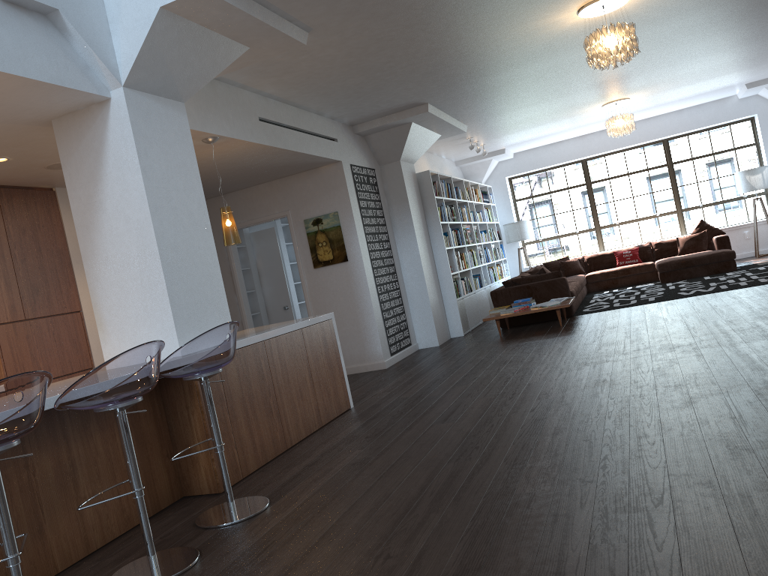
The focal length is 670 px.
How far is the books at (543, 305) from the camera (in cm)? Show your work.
Endpoints: (531, 308), (560, 300)
Real size ≈ 38.4 cm
Size in pixels = √((560 - 531)² + (308 - 300)²) = 30 px
Depth = focal length × real size / size in pixels = 670 × 38.4 / 30 = 857.6 cm
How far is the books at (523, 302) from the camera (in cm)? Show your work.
Endpoints: (511, 304), (535, 301)
Real size ≈ 33.4 cm
Size in pixels = √((535 - 511)² + (304 - 301)²) = 24 px
Depth = focal length × real size / size in pixels = 670 × 33.4 / 24 = 932.4 cm
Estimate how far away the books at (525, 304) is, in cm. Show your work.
Endpoints: (511, 305), (536, 303)
Real size ≈ 34.3 cm
Size in pixels = √((536 - 511)² + (305 - 303)²) = 25 px
Depth = focal length × real size / size in pixels = 670 × 34.3 / 25 = 919.2 cm
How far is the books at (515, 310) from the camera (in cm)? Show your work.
Endpoints: (501, 312), (529, 306)
Real size ≈ 38.6 cm
Size in pixels = √((529 - 501)² + (312 - 306)²) = 29 px
Depth = focal length × real size / size in pixels = 670 × 38.6 / 29 = 891.8 cm
